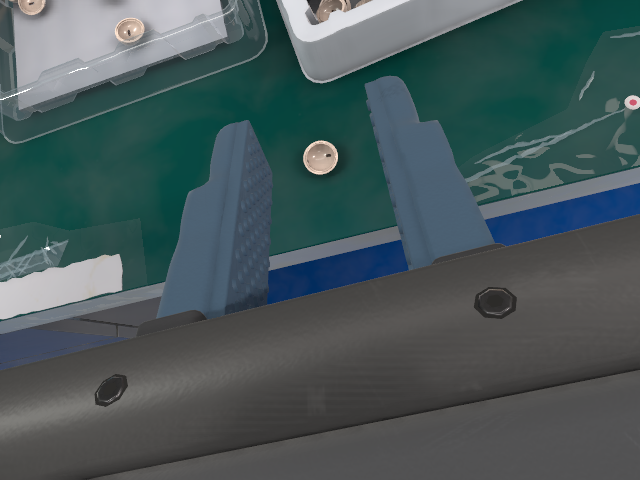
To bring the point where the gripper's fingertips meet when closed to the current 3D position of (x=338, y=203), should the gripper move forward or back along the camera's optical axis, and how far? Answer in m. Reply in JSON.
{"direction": "forward", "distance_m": 0.080}

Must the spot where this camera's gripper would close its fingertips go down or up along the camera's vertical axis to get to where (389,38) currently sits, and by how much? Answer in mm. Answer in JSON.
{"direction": "up", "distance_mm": 60}

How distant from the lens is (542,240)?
0.06 metres

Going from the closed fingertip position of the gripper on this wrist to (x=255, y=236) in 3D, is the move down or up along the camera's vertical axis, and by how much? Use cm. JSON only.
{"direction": "down", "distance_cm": 3.1}

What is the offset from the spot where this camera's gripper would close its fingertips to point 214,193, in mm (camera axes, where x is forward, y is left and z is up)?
(-30, 23, -21)

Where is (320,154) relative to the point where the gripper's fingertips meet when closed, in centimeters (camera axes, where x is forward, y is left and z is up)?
(8.6, -0.1, 0.8)

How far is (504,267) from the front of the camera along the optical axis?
0.06 meters

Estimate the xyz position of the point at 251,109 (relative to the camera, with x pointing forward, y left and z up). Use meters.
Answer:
(0.251, 0.034, 0.064)

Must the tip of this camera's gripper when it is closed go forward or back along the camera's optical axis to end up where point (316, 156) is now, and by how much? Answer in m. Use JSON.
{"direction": "forward", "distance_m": 0.086}

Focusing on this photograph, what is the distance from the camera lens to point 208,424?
0.194 ft

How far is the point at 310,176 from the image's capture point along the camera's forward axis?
0.23 metres

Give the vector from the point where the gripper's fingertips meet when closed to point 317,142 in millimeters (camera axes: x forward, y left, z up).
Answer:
(81, 0, 12)

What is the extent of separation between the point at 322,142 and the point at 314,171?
0.01 meters

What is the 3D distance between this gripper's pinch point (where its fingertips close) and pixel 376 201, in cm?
8.2

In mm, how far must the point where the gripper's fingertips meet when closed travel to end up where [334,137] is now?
90

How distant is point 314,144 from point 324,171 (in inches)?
0.52

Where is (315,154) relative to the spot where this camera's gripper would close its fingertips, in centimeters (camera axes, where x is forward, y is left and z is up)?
(8.6, 0.1, 0.8)

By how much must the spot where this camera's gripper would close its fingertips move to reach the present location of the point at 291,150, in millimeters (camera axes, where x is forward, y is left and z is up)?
(91, 12, 10)

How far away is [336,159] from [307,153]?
1.4cm

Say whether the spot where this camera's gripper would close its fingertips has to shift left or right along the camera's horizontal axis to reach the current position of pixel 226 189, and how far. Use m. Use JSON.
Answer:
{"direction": "left", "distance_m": 0.021}
